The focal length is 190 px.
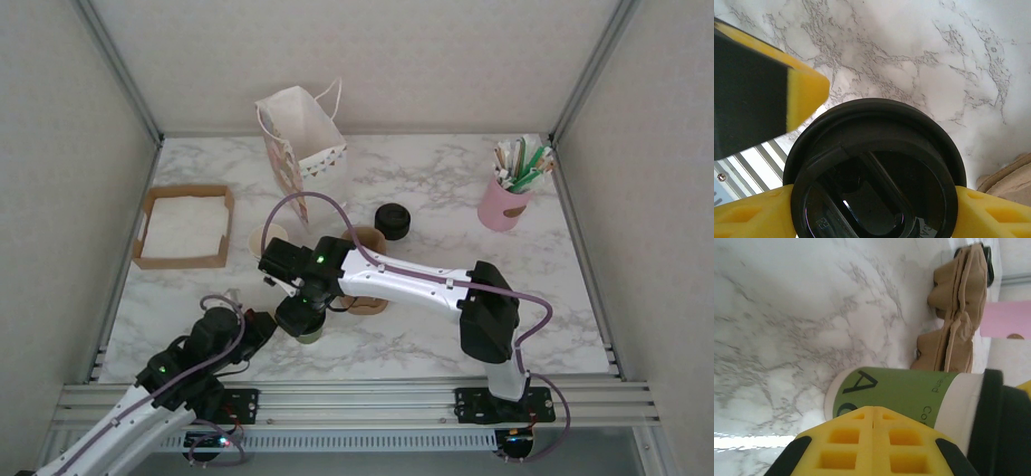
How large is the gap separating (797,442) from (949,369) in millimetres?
267

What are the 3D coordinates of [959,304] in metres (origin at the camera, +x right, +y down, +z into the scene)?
(0.110, -0.065, 0.243)

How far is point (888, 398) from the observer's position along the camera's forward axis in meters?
0.12

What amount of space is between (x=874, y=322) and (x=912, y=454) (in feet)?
0.51

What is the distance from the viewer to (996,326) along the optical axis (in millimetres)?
537

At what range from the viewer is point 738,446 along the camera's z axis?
0.11m

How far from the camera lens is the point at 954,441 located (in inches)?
3.39

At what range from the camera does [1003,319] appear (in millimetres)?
522

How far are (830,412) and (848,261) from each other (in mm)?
126

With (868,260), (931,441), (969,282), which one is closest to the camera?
(931,441)

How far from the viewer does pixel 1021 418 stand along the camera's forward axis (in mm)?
85

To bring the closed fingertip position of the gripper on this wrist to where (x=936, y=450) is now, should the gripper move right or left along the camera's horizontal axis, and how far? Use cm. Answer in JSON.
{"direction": "right", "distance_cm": 1.8}

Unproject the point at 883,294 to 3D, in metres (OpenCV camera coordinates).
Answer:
(0.012, -0.064, 0.203)

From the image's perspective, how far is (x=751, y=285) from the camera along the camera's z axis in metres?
0.11

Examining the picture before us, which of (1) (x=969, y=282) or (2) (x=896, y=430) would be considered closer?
(2) (x=896, y=430)

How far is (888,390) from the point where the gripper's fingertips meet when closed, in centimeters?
2.9

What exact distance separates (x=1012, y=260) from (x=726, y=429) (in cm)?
95.6

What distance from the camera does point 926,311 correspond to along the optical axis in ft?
0.93

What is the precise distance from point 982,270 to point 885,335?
19.9cm

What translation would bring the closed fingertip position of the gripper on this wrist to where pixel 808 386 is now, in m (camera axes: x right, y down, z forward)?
(-0.049, -0.007, 0.051)

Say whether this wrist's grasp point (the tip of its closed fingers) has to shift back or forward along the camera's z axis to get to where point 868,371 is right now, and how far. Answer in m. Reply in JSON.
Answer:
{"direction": "forward", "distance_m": 0.053}

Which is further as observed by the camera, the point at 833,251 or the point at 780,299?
the point at 833,251

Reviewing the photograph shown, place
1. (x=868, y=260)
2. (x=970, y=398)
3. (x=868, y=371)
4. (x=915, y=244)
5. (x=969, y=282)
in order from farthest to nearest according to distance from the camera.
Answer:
(x=969, y=282), (x=915, y=244), (x=868, y=260), (x=868, y=371), (x=970, y=398)

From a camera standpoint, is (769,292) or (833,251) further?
(833,251)

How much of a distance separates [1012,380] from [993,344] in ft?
0.50

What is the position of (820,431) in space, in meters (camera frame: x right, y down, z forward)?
(-0.018, 0.026, 0.068)

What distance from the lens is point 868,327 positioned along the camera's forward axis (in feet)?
0.63
